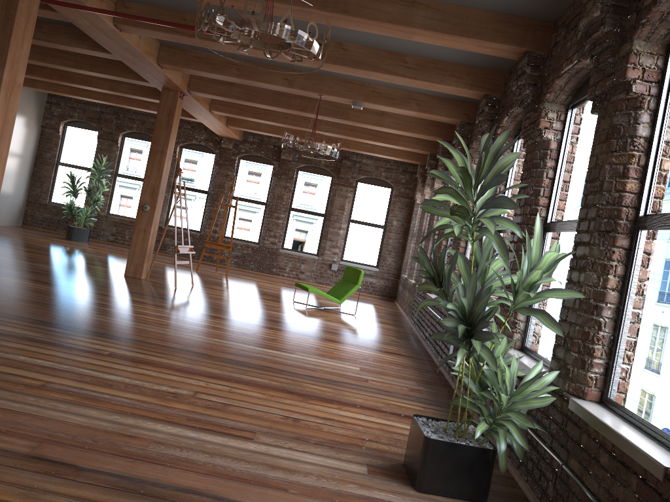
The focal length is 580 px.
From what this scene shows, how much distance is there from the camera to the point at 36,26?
7904mm

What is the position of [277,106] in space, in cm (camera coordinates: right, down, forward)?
(-92, -188, 928)

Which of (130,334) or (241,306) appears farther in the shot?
(241,306)

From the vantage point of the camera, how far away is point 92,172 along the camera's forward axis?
13533mm

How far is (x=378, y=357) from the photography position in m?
6.77

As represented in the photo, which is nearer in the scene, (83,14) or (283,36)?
(283,36)

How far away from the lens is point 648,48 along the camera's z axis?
320 cm

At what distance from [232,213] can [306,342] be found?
26.2ft

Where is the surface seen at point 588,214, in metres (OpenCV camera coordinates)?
(1.50, -0.06, 3.43)

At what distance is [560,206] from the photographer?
177 inches

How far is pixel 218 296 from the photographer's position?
9086mm

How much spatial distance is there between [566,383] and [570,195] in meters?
1.59

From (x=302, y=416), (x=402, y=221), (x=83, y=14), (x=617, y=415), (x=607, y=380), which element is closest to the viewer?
(x=617, y=415)

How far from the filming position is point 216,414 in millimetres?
3811

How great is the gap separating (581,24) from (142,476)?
11.6 ft

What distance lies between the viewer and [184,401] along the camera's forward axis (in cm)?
395

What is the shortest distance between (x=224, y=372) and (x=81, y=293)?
10.4 feet

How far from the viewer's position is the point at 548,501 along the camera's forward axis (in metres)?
3.20

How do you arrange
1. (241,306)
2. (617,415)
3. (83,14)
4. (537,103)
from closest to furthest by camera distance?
(617,415)
(537,103)
(83,14)
(241,306)

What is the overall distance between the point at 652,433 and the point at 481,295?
1017mm

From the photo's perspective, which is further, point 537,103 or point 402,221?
point 402,221

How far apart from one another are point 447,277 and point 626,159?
1.19 meters

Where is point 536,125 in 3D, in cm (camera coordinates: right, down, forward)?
(164, -80, 473)
